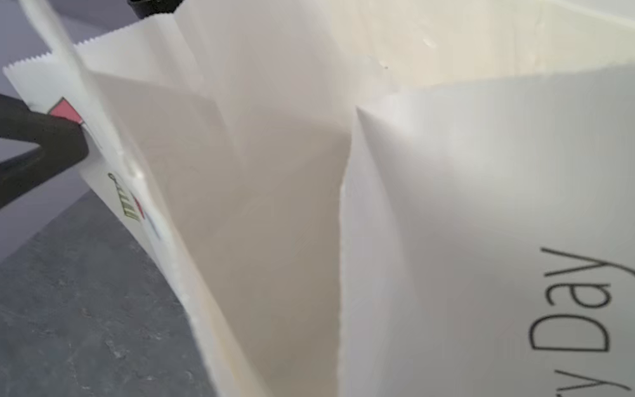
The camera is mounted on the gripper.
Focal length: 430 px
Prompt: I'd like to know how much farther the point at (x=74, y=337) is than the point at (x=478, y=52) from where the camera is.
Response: Approx. 30.9 centimetres

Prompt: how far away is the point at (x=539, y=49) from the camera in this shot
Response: Approx. 13.3 centimetres

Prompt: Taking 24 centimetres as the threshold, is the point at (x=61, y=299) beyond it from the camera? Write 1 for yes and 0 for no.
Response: 1

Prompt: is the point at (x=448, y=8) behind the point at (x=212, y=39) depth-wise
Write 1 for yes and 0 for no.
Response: 0

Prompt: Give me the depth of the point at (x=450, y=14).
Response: Approx. 15.3 centimetres

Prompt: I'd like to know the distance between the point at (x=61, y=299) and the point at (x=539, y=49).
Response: Approx. 55.4 centimetres

